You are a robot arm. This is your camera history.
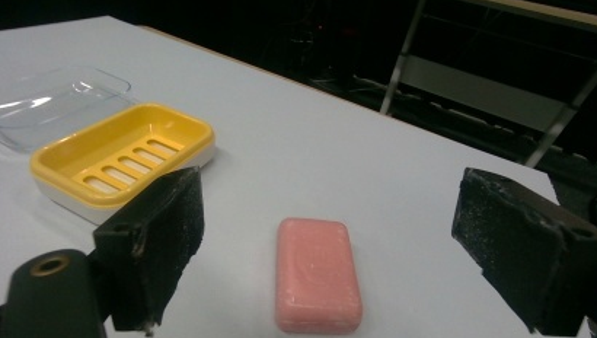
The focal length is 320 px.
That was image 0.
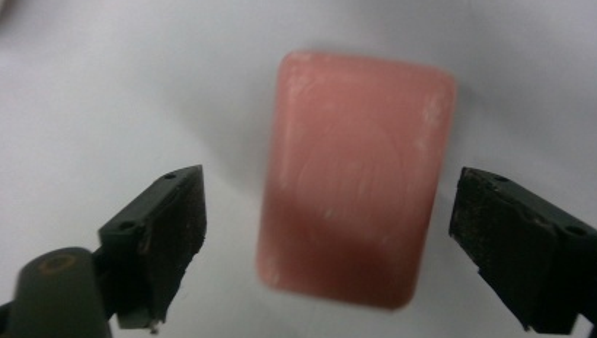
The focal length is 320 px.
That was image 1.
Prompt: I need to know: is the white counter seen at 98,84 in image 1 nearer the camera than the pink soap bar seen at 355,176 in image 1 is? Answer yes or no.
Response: No

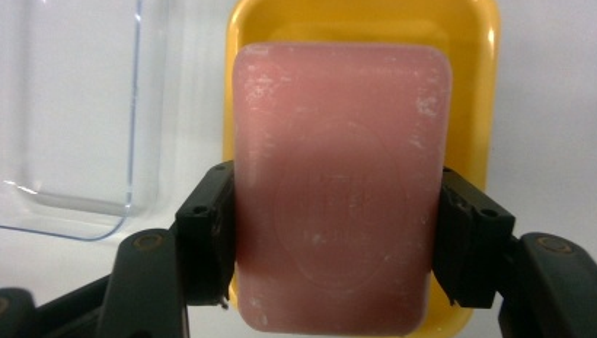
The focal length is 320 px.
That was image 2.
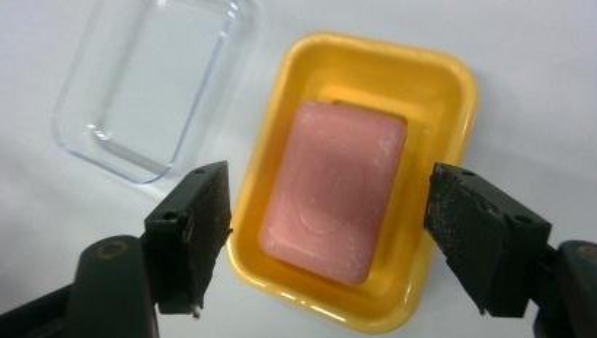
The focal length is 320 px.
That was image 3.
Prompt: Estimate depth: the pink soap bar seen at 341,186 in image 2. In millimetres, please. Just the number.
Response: 66

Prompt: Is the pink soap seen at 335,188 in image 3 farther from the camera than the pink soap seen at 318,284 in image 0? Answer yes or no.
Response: No

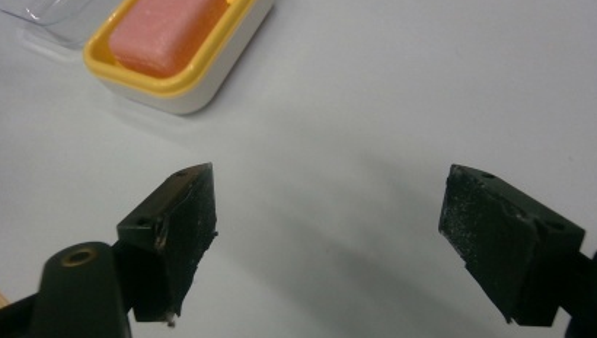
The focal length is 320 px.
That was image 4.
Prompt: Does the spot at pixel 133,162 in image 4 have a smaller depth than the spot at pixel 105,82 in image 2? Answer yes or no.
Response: No

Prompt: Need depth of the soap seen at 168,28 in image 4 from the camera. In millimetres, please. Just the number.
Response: 202

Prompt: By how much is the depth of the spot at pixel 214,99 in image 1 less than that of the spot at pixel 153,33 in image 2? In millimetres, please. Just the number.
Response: 36

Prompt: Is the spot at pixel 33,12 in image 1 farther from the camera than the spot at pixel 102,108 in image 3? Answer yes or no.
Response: No

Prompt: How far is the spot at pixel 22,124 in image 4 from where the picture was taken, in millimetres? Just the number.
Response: 243

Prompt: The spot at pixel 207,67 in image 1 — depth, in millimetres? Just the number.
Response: 122

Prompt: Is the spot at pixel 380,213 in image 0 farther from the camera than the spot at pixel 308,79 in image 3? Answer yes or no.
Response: Yes

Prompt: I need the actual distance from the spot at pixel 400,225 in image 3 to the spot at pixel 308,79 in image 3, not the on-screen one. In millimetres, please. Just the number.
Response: 89

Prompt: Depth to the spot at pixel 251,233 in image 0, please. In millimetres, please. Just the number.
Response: 258

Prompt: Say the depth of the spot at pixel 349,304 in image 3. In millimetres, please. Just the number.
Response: 144

